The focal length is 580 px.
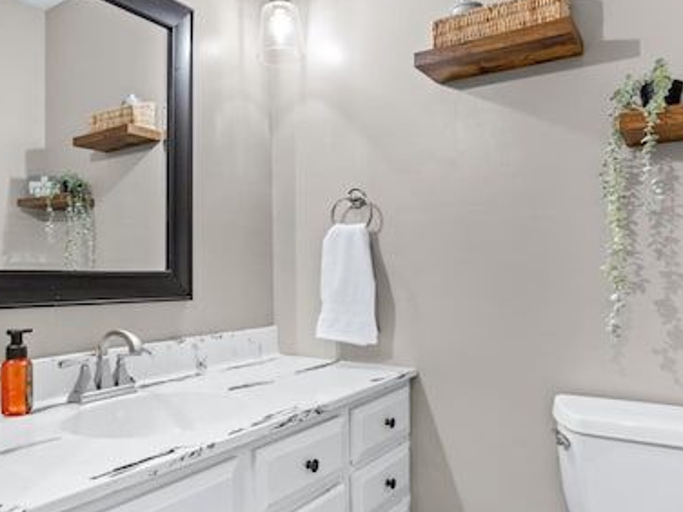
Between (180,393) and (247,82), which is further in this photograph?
(247,82)

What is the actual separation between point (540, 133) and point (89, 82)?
1.25m

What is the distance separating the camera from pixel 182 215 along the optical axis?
5.93 ft

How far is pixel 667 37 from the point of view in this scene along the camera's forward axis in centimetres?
156

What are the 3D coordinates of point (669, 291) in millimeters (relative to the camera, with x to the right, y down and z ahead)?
(815, 91, 1538)

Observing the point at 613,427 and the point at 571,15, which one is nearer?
the point at 613,427

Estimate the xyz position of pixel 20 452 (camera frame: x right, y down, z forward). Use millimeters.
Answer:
(-567, 348, 978)

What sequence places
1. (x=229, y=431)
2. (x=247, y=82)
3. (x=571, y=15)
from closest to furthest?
1. (x=229, y=431)
2. (x=571, y=15)
3. (x=247, y=82)

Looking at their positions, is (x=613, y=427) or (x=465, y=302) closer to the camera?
(x=613, y=427)

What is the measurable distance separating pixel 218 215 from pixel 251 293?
1.02ft

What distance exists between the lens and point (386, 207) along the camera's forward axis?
1.95m

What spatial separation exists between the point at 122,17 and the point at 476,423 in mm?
1575

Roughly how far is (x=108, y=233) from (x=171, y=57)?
0.61m

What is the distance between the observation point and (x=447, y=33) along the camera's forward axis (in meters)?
1.69

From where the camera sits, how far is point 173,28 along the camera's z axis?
181 cm

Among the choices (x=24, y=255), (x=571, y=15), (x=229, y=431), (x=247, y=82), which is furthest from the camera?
(x=247, y=82)

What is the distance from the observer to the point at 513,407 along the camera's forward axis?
1.72 metres

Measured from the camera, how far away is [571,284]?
1649 mm

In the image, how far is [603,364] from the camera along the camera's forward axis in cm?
160

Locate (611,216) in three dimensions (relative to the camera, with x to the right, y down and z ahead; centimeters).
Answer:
(67, -10, 153)

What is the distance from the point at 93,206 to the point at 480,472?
1.35 m

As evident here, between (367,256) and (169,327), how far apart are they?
0.66 meters

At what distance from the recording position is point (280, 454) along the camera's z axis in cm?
126
